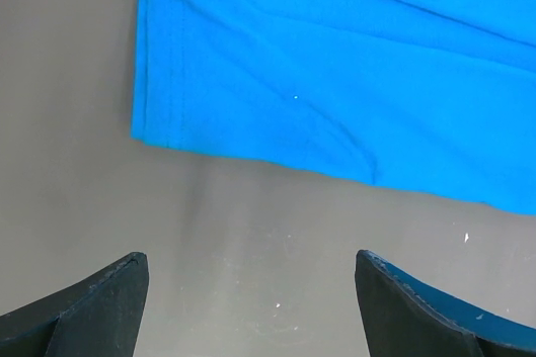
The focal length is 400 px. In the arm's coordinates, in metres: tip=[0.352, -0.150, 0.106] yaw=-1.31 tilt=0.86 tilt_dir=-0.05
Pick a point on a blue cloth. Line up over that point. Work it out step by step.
Blue cloth: at (414, 78)
Where the gripper would land: (200, 234)
Offset right in the picture ~ 0.140 m
Offset up in the picture ~ 0.098 m
Picture right, in the arm's axes = (cos(yaw), sin(yaw)) = (cos(-1.31), sin(-1.31)) = (0.258, -0.966)
Picture up, in the arm's axes = (-sin(yaw), cos(yaw)) = (0.966, 0.258)
Move = offset right * picture right + offset up * picture up = 0.140 * (0.258, -0.966) + 0.098 * (0.966, 0.258) = (0.131, -0.110) m
Target = tip + move = (0.352, -0.150) + (0.131, -0.110) = (0.483, -0.260) m
Length of the move = sqrt(0.131**2 + (-0.110)**2) = 0.171 m
Lined up before moving (within 0.02 m)? 0.171 >= 0.02, so no
